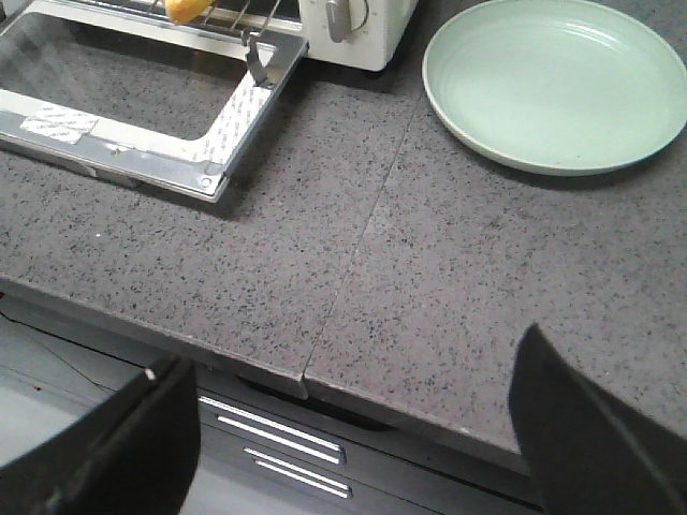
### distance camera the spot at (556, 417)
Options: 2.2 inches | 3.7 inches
3.7 inches

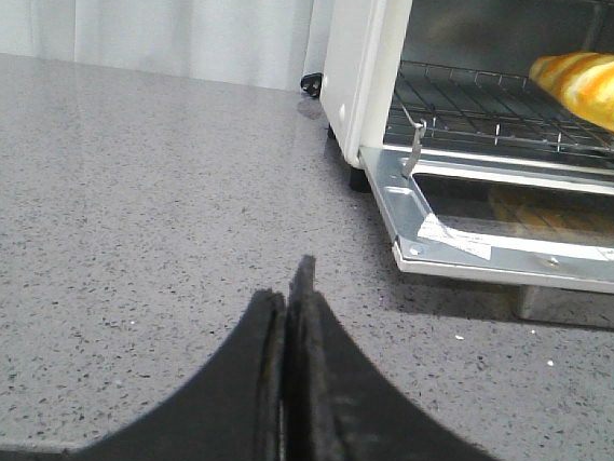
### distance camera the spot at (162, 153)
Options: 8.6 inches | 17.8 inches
17.8 inches

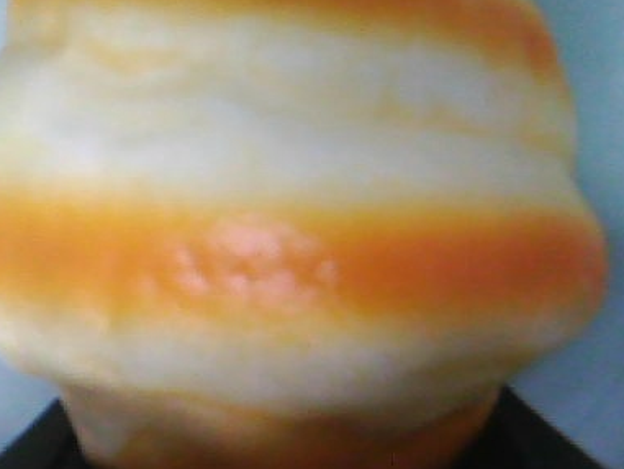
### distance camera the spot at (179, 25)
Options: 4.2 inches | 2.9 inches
2.9 inches

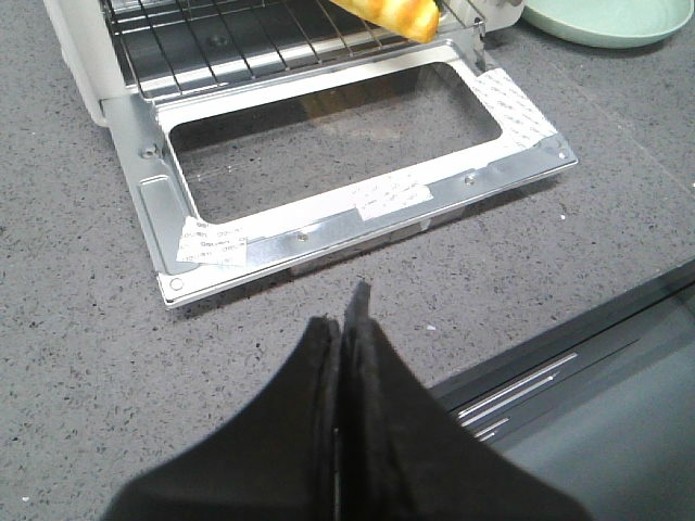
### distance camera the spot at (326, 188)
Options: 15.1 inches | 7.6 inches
15.1 inches

